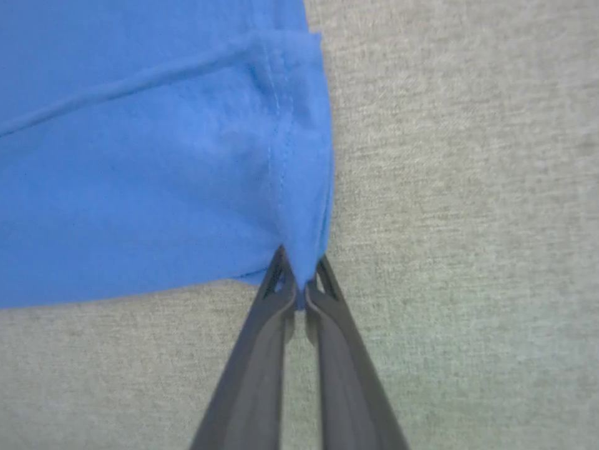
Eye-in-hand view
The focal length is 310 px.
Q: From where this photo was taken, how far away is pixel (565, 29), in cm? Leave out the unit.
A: 9
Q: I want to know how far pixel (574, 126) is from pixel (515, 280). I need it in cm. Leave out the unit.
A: 5
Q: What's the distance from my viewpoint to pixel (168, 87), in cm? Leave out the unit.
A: 11
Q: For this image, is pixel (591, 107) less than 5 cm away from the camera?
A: No
